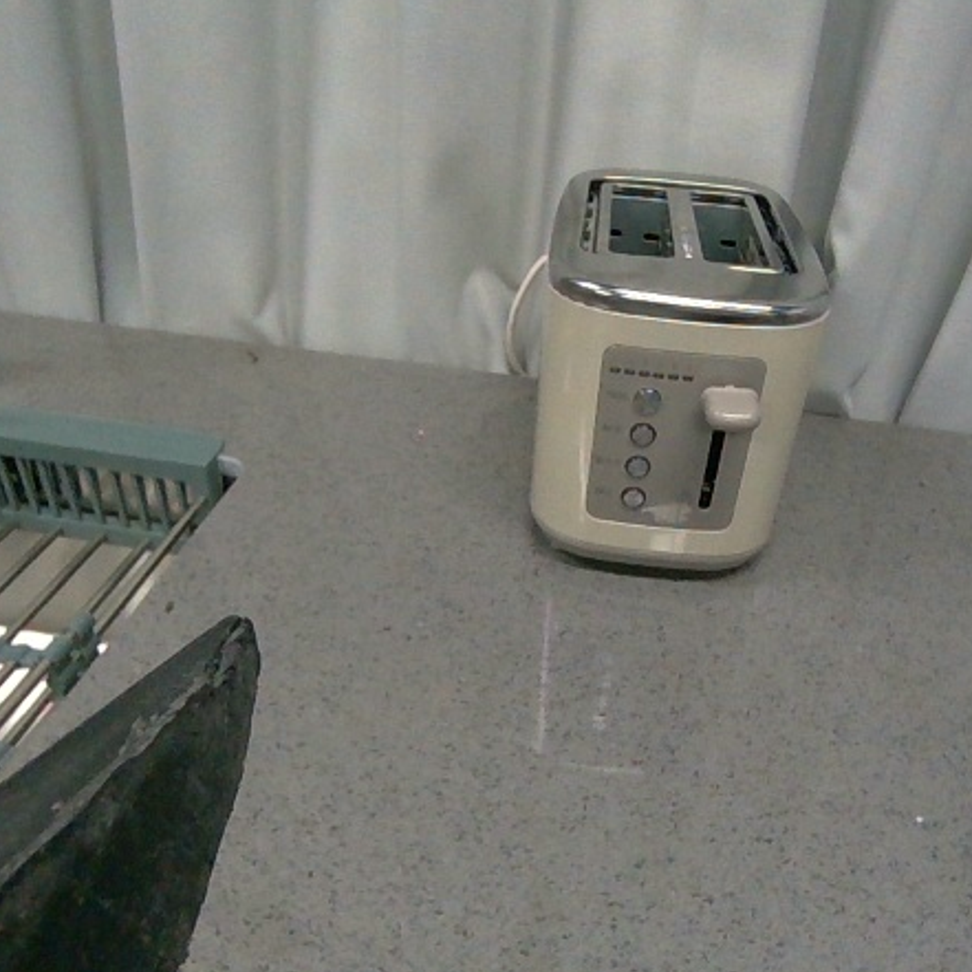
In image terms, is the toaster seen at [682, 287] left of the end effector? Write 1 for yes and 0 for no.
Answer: 0
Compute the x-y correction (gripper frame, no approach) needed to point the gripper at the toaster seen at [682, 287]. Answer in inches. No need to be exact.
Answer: Move 3 inches to the right and 3 inches down.
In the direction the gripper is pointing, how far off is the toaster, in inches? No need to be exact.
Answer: 14 inches in the pointing direction.
